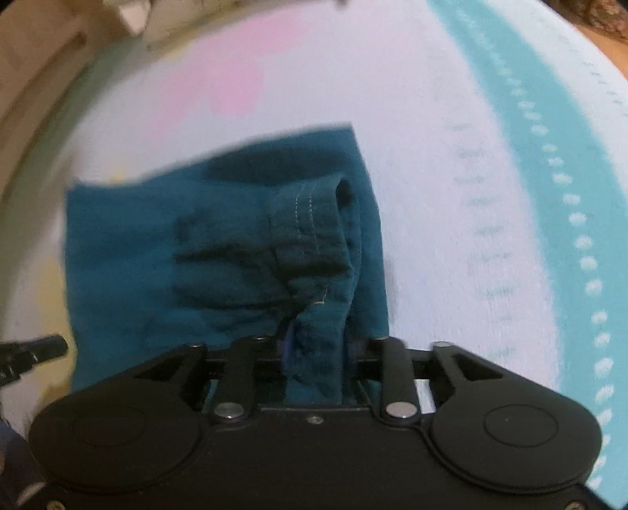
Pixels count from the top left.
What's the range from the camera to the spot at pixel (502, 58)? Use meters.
The spot at pixel (502, 58) sits about 0.207m away.
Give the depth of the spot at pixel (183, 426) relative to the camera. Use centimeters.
Somewhere near 5.0cm.
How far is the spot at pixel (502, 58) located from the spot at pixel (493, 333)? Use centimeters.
They're about 28.1cm apart.
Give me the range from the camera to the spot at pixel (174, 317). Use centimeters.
Its depth is about 16.9cm.
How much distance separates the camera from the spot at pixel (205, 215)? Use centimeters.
About 18.1cm from the camera.
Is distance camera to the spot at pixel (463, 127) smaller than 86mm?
Nope.
